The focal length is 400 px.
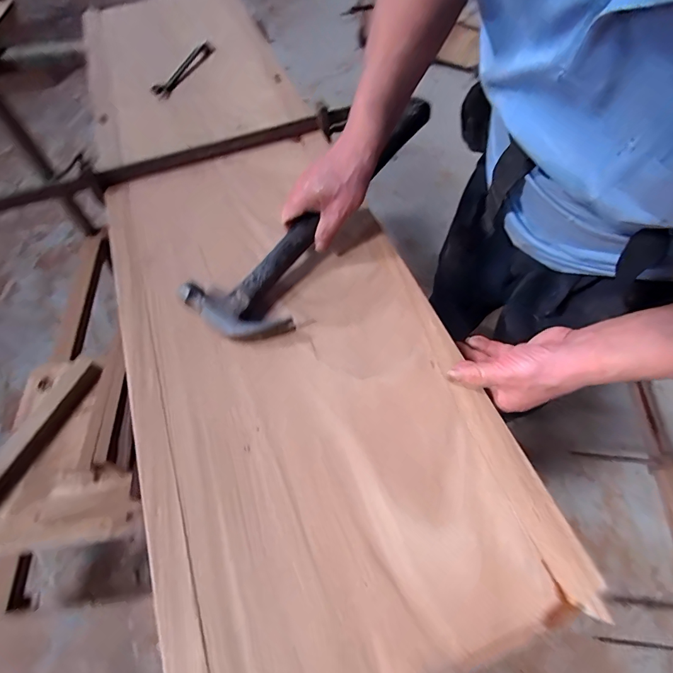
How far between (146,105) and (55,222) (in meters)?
1.144

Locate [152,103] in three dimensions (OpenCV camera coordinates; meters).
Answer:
(-0.322, -0.407, 0.700)

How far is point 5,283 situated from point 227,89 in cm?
119.5

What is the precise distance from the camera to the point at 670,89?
0.205 meters

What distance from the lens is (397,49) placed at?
1.275ft

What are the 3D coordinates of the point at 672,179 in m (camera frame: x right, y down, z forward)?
(0.192, -0.090, 0.229)

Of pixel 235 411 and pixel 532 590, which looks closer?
pixel 532 590

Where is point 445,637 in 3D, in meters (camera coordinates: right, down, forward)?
(0.084, 0.231, 0.308)

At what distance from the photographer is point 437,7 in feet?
1.237

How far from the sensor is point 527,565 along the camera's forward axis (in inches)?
13.12

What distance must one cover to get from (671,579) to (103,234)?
5.977 ft

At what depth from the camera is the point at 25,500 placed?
88.4cm

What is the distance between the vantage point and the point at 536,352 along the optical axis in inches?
14.66

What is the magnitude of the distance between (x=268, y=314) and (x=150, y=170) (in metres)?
0.320

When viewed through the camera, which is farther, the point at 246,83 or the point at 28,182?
the point at 28,182

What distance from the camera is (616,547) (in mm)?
1001

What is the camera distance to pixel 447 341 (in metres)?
0.437

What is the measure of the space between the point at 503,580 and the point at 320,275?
0.362m

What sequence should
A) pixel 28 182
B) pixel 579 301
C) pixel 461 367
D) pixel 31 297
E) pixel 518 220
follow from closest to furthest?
pixel 461 367, pixel 518 220, pixel 579 301, pixel 31 297, pixel 28 182

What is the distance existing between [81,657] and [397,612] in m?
0.278

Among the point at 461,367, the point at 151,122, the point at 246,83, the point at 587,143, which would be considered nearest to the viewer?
the point at 587,143

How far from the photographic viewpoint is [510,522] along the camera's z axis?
1.157 feet

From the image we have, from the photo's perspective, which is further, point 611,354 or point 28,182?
point 28,182
